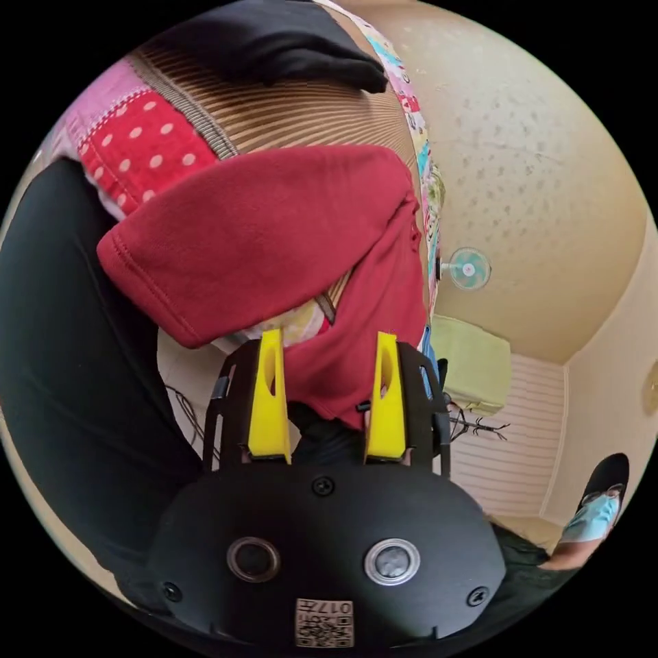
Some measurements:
Where along the depth axis is pixel (363,491), counting from the camera? Don't use digits.
two inches

Work out how far pixel (355,481) is from the camera's viewpoint. Don't use digits.
two inches

